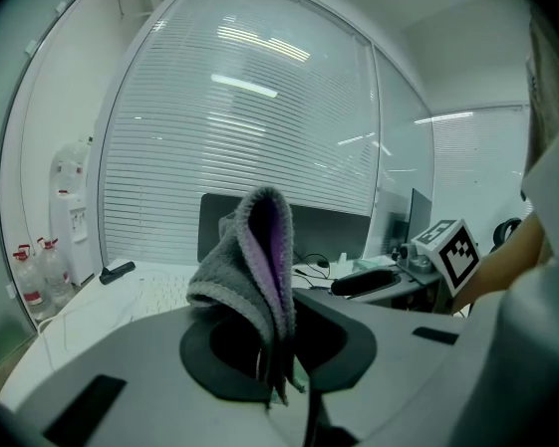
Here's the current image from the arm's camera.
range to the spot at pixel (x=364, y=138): 0.68 meters
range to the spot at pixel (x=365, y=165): 0.72 meters
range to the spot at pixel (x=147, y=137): 0.33 meters
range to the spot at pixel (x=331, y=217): 0.64 meters
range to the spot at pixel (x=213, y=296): 0.06 meters
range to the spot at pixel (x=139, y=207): 0.37 meters
